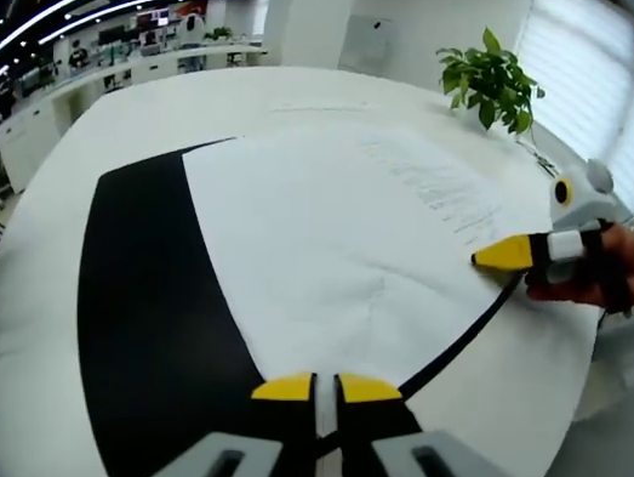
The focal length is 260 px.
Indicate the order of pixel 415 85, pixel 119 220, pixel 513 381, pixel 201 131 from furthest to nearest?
1. pixel 415 85
2. pixel 201 131
3. pixel 119 220
4. pixel 513 381

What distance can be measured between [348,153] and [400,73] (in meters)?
2.999

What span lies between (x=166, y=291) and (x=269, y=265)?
0.233 feet

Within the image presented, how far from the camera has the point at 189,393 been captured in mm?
101

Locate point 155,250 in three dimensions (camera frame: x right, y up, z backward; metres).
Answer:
(-0.118, -0.007, -0.160)

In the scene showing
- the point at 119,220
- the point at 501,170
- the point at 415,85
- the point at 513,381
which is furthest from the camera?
the point at 415,85

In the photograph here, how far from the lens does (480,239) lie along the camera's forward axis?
0.216 m

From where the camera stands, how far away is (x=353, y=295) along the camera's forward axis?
0.512ft

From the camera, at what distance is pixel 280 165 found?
0.254 meters

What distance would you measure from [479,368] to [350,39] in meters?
3.840

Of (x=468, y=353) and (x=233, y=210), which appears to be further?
(x=233, y=210)

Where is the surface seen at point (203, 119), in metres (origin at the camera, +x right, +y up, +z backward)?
(-0.179, 0.189, -0.343)

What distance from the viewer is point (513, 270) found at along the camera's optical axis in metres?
0.160

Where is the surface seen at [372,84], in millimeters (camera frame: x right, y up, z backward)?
(203, 585, -824)

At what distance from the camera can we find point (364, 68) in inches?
110.94

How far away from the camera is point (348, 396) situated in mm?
81

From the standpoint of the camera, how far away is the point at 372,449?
0.048 meters

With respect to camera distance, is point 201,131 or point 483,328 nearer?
point 483,328

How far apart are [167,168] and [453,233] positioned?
29.8 cm

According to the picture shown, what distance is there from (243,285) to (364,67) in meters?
3.574

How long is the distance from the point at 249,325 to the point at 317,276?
5.4 centimetres

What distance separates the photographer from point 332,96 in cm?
53.2

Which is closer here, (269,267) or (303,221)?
(269,267)
